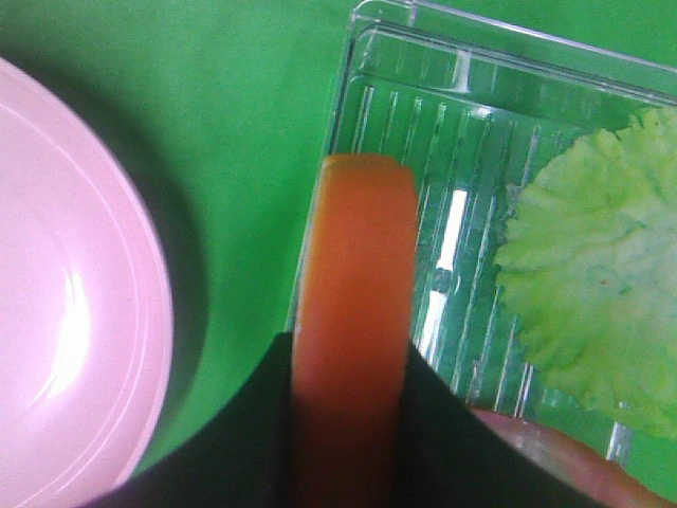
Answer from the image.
**Question:** Find the distance between the orange crust at column 354, row 297 and the spot at column 234, row 286. I need it in m. Digits only.
**Answer:** 0.142

**Question:** If I'm looking through this camera, how far away is the orange crust at column 354, row 297? I need it in m. Digits only.
**Answer:** 0.088

**Question:** What's the depth to the spot at column 234, row 286? I need it in m. Digits only.
**Answer:** 0.221

